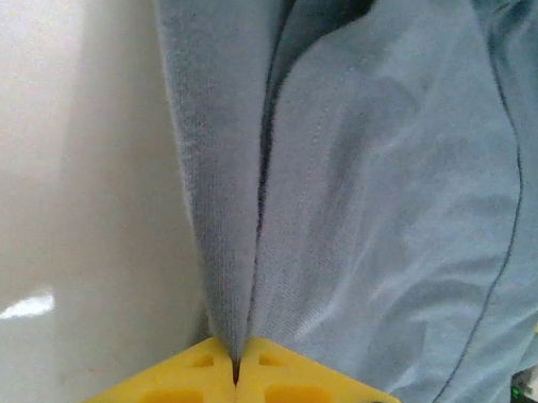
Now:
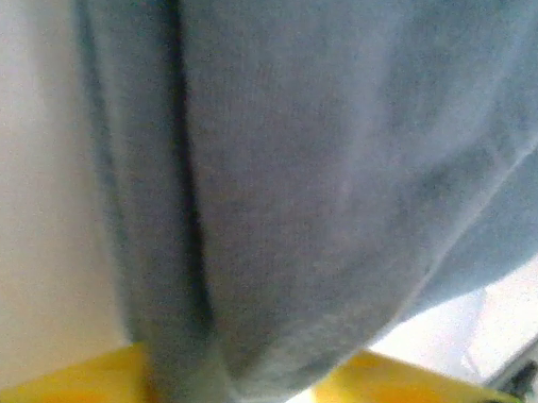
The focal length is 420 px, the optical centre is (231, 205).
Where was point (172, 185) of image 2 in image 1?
[267, 49]
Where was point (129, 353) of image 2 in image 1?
on the gripper
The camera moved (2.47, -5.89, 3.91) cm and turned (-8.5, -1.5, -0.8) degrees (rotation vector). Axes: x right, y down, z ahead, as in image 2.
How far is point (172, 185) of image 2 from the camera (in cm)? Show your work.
In image 1: (267, 49)
Lens distortion: small
Corrected for the turn = (267, 49) rotated by (8.5, 1.5, 0.8) degrees = (284, -27)
Shift in y = -27 - 185 = -212 px
Pixels from centre = -27 - 205 = -232 px
Depth = (focal length * move down - pixels from centre * move ahead) / shift = (420 * (-5.89) - (-232) * 3.91) / (-212) = (-2473.8 - (-907.12)) / (-212) = -1566.68 / (-212) = 7.4 cm
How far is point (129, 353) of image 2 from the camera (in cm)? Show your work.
In image 1: it moves with the camera, so can't triangulate
Depth by eye ≈ 8.3 cm
